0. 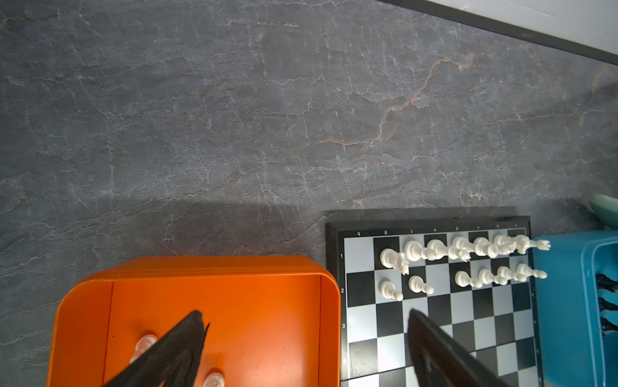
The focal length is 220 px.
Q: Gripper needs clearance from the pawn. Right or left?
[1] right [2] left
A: 2
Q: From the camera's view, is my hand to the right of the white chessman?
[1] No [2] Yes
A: 1
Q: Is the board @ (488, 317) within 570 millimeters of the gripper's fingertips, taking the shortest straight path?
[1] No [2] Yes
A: 2
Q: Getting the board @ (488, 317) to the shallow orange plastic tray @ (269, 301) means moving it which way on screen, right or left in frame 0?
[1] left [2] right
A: 1
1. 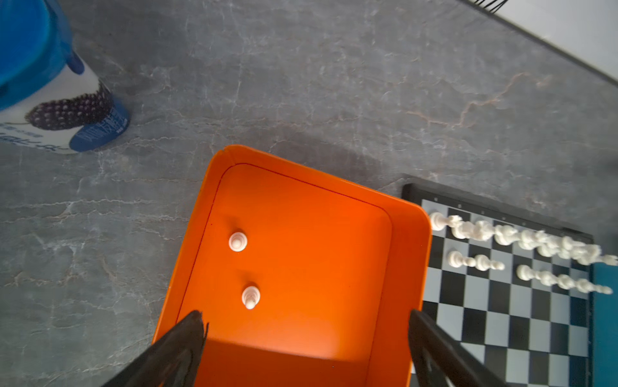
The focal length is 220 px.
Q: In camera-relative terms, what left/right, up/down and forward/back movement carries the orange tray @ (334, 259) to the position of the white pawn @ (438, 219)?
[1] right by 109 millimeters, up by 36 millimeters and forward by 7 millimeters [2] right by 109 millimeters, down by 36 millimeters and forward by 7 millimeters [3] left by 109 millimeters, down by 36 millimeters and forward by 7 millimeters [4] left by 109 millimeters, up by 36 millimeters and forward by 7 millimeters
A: 1
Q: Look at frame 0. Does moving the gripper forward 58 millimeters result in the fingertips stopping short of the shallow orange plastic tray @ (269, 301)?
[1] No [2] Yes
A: 2
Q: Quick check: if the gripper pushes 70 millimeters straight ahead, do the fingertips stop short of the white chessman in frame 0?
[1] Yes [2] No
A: 1
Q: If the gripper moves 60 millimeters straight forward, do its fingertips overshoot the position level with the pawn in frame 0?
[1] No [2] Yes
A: 1
